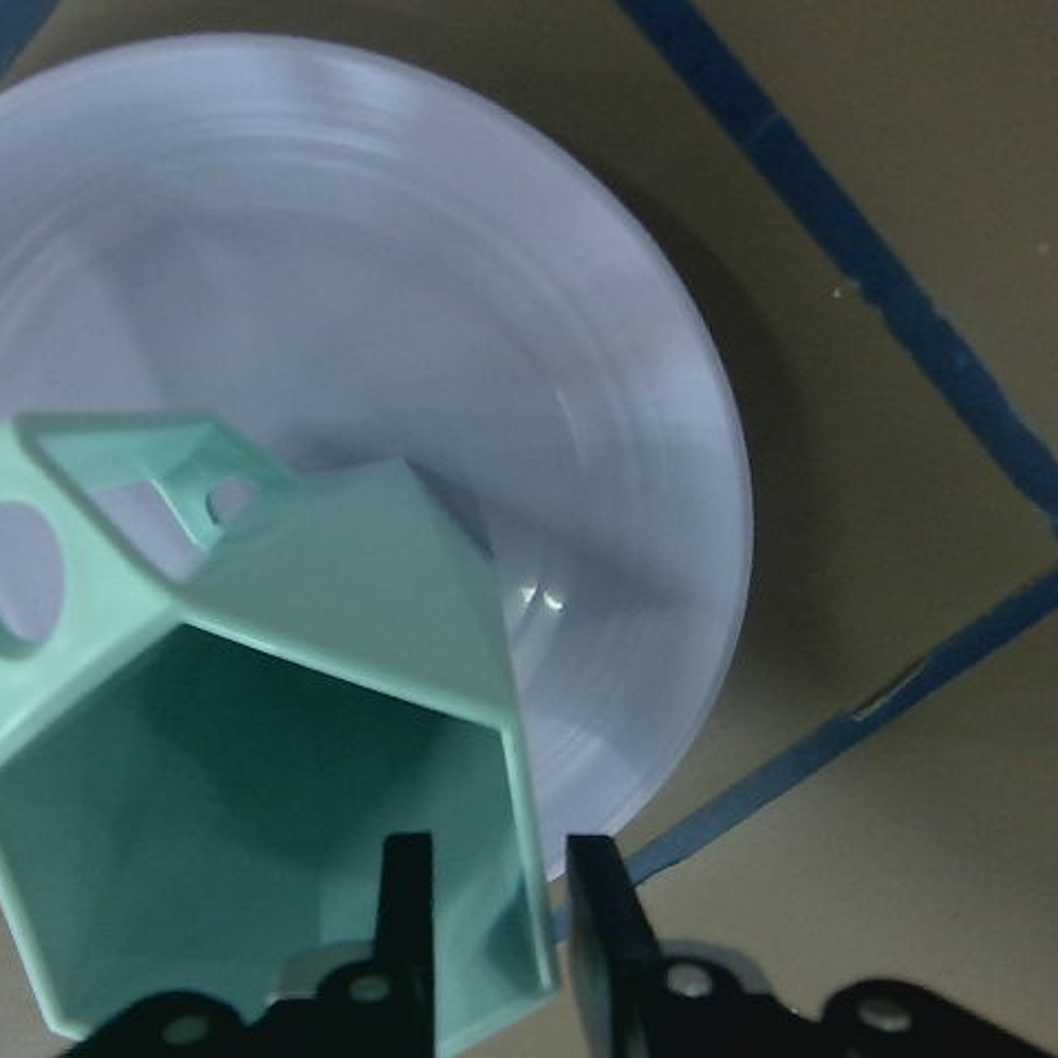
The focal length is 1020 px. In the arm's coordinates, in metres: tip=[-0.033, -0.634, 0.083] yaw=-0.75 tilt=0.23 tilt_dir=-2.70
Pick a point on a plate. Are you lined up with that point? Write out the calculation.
Plate: at (307, 241)
Spot straight below the gripper: (497, 899)
Offset right in the image ≈ -0.041 m
Offset up in the image ≈ 0.096 m
Image right, in the arm's axes = (cos(yaw), sin(yaw)) = (cos(-0.75), sin(-0.75)) = (0.732, -0.682)
Image up, in the arm's axes = (-sin(yaw), cos(yaw)) = (0.682, 0.732)
Move = offset right × image right + offset up × image up = -0.041 × (0.732, -0.682) + 0.096 × (0.682, 0.732) = (0.035, 0.098) m
Goal = tip + move = (-0.033, -0.634) + (0.035, 0.098) = (0.002, -0.536) m
Length of the move = √(0.035² + 0.098²) = 0.104 m
Lined up (within 0.02 m)? 0.104 ≥ 0.02, so no
